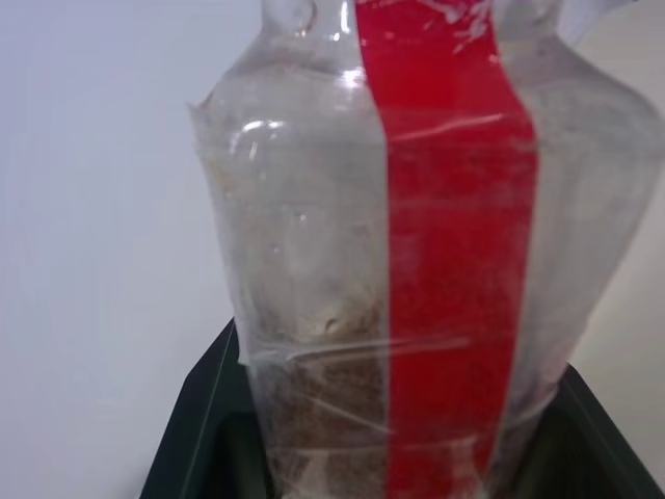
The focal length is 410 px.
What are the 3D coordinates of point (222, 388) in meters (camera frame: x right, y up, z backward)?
(-0.017, -0.022, -0.065)

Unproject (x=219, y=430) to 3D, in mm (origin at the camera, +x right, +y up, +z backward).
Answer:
(-17, -27, -61)

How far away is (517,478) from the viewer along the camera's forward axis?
6.9 cm

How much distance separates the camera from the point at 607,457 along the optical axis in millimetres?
60

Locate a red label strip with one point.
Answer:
(447,259)

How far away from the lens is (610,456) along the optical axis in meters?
0.060

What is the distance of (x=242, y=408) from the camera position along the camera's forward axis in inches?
2.47

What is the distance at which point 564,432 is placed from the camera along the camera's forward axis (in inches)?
2.59

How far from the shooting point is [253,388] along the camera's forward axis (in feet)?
0.218

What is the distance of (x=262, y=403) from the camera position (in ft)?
0.222

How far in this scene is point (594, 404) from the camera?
0.066 m
